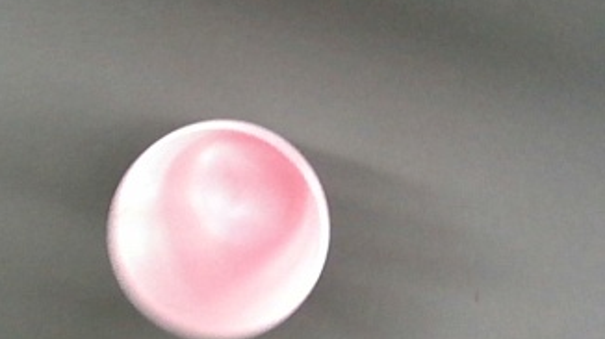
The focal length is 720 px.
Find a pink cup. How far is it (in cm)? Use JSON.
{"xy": [218, 217], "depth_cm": 32.1}
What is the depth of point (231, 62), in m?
0.327
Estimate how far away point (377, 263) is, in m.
0.334
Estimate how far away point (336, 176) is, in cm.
33.1
